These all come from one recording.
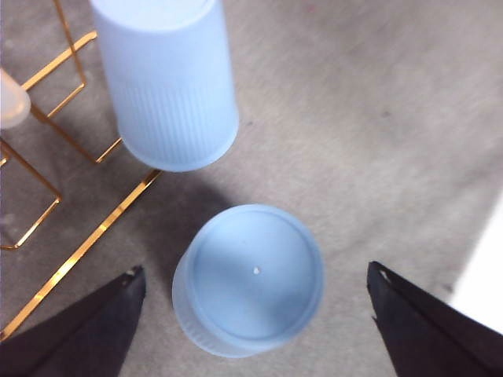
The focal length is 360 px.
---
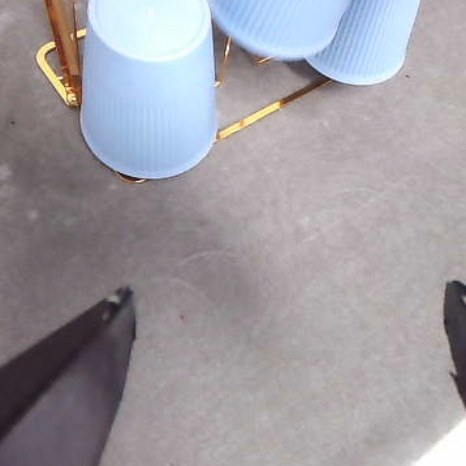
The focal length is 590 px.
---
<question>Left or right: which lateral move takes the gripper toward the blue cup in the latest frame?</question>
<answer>Left</answer>
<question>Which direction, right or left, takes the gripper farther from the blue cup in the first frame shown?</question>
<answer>Right</answer>
